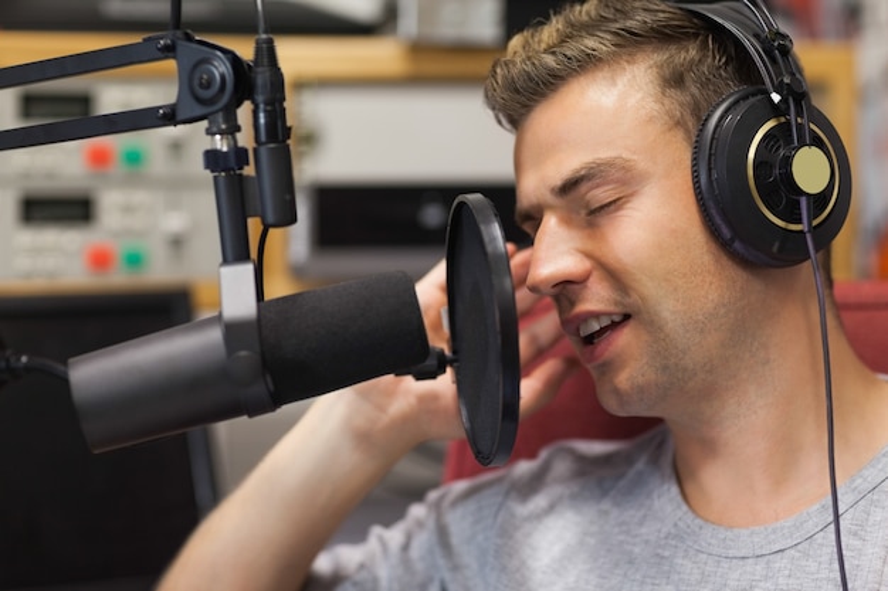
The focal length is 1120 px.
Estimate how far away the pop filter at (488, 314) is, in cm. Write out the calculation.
Edges: (472, 194), (495, 465)
Physical size across the line of sight ≈ 20.6 cm
Size in pixels = √((495 - 472)² + (465 - 194)²) = 272 px
Depth = focal length · physical size / size in pixels = 1120 · 20.6 / 272 = 84.8 cm
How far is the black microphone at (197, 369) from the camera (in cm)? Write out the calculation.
Edges: (74, 405), (421, 315)
Physical size across the line of sight ≈ 23.6 cm
Size in pixels = √((421 - 74)² + (405 - 315)²) = 358 px
Depth = focal length · physical size / size in pixels = 1120 · 23.6 / 358 = 73.8 cm
